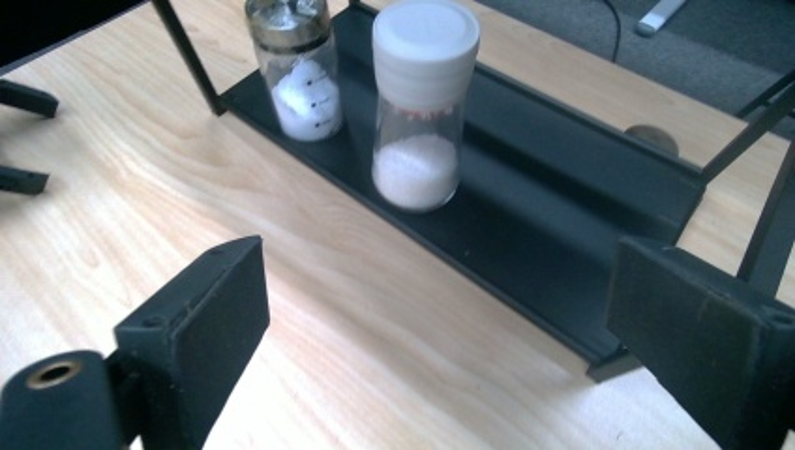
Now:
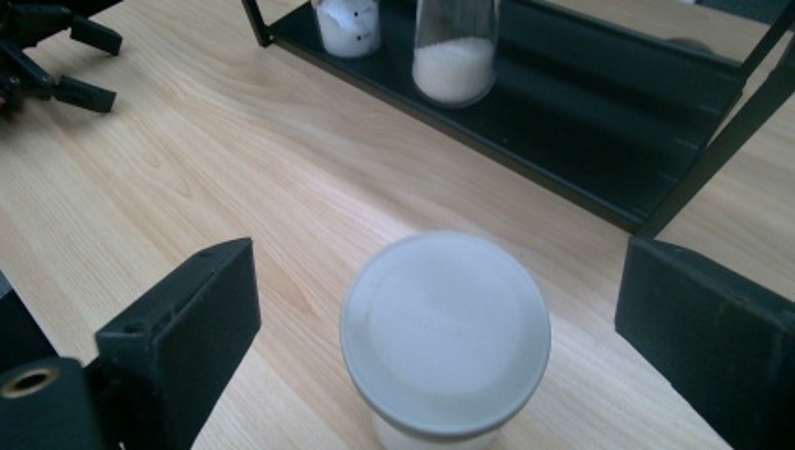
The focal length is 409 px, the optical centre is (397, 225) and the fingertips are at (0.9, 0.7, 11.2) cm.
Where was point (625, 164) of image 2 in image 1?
[584, 285]
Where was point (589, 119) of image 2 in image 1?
[551, 227]
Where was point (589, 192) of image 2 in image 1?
[548, 320]
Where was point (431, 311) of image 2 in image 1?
out of view
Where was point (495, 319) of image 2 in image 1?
out of view
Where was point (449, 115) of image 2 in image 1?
[409, 221]
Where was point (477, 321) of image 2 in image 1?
out of view
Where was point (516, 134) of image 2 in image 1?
[478, 245]
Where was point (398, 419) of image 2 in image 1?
out of view
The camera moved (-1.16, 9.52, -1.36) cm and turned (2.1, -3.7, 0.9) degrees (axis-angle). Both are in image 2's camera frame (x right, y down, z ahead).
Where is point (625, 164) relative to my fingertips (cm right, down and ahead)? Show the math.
Match in image 1: (584, 285)
Lens distortion: small
Without the rotation = (584, 285) rotated by (-2.1, 3.7, -0.9) degrees = (619, 299)
Disparity in y = 299 - 164 = 135 px
Pixels from centre = 299 - 225 = 74 px
Depth = (focal length × move down - pixels from centre × move ahead) / disparity = (409 × 9.52 - 74 × (-1.36)) / 135 = (3893.68 - (-100.64)) / 135 = 3994.32 / 135 = 29.6 cm
Right of the camera = (x - centre x) × depth / focal length = (625 - 397) × 29.6 / 409 = 16.5 cm
Down from the camera = (y - centre y) × depth / focal length = (164 - 225) × 29.6 / 409 = -4.4 cm
From the fingertips = (right, down, depth) - fingertips = (16.5, -4.4, 29.6) - (0.9, 0.7, 11.2) = (15.6, -5.1, 18.4) cm
Would the fingertips close on that exact spot? no
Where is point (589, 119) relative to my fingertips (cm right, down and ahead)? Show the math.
Match in image 1: (551, 227)
Lens distortion: small
Without the rotation = (551, 227) rotated by (-2.1, 3.7, -0.9) degrees = (582, 240)
Disparity in y = 240 - 119 = 121 px
Pixels from centre = 240 - 225 = 15 px
Depth = (focal length × move down - pixels from centre × move ahead) / disparity = (409 × 9.52 - 15 × (-1.36)) / 121 = (3893.68 - (-20.4)) / 121 = 3914.08 / 121 = 32.3 cm
Right of the camera = (x - centre x) × depth / focal length = (589 - 397) × 32.3 / 409 = 15.2 cm
Down from the camera = (y - centre y) × depth / focal length = (119 - 225) × 32.3 / 409 = -8.4 cm
From the fingertips = (right, down, depth) - fingertips = (15.2, -8.4, 32.3) - (0.9, 0.7, 11.2) = (14.3, -9.1, 21.1) cm
Would the fingertips close on that exact spot? no
